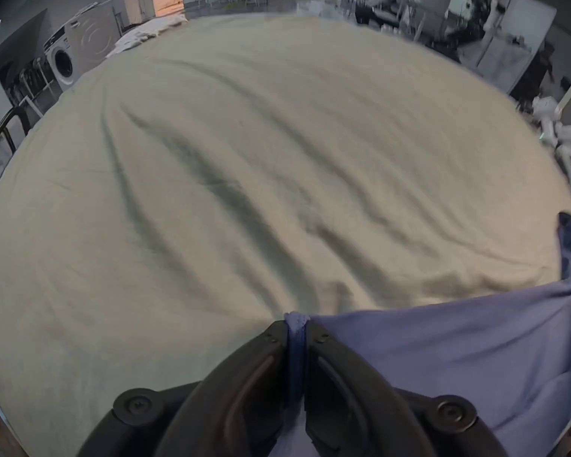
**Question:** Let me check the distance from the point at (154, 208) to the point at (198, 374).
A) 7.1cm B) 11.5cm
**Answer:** B

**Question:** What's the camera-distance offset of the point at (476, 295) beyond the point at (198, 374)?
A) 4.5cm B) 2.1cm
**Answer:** B

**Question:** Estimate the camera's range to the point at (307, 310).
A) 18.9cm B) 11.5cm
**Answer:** B

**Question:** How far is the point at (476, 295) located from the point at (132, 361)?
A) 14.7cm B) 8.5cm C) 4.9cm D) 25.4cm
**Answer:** D

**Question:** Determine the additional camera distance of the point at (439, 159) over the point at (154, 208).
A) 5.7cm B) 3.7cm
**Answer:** B

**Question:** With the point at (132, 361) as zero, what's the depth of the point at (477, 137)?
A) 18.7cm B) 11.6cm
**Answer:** B

